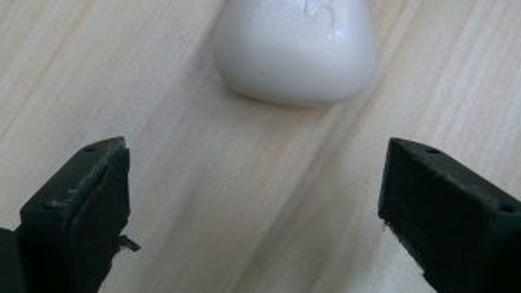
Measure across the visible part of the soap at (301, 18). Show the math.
Real size ≈ 4.6 cm
Opposite edges: (219, 18), (370, 18)
Apparent size = 370 - 219 = 151 px
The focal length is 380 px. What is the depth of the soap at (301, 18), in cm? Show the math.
Depth = focal length × real size / apparent size = 380 × 4.6 / 151 = 11.6 cm
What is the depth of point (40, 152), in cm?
13.9
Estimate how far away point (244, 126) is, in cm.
13.5
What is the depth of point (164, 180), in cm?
13.4
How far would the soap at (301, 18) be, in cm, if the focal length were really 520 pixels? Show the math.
Depth = focal length × real size / apparent size = 520 × 4.6 / 151 = 15.8 cm
